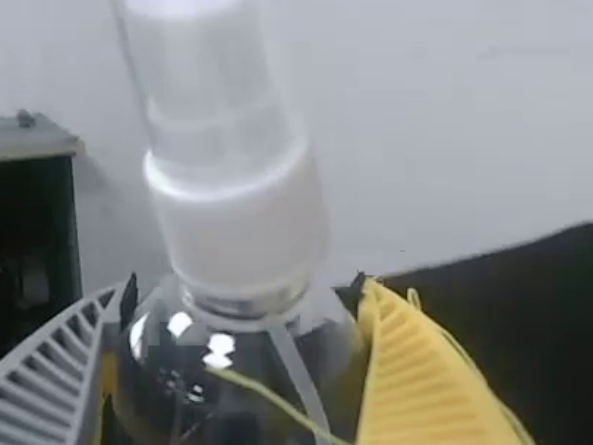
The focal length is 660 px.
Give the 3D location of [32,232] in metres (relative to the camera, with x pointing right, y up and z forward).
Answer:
(-0.608, -0.024, 1.493)

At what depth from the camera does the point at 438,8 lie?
73.3 centimetres

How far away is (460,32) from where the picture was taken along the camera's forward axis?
719 mm

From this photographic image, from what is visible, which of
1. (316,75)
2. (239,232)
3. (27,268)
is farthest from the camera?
(27,268)

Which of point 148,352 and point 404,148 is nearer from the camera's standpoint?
point 148,352

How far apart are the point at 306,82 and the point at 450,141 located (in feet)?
0.77

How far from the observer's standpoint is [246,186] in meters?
0.09

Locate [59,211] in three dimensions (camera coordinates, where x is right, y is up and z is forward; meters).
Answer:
(-0.548, 0.024, 1.498)

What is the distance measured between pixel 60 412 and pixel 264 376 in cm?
3.1

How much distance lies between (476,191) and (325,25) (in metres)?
0.29

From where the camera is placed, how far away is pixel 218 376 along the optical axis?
0.348ft

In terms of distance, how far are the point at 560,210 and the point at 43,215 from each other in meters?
1.16

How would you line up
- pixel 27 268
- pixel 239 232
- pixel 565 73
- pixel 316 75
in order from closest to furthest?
pixel 239 232 → pixel 565 73 → pixel 316 75 → pixel 27 268

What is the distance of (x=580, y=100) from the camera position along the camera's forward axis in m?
0.64

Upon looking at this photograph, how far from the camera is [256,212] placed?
0.09m

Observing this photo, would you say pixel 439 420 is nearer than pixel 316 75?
Yes

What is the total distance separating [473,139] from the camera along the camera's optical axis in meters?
0.73

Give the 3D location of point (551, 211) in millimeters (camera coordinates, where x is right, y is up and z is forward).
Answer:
(249, 12, 690)

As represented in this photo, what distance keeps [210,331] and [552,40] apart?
2.065ft

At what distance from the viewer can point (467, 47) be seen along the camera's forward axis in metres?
0.72

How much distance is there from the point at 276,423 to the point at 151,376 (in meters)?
0.02

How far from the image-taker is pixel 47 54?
137.2 centimetres

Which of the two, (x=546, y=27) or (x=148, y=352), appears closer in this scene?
(x=148, y=352)
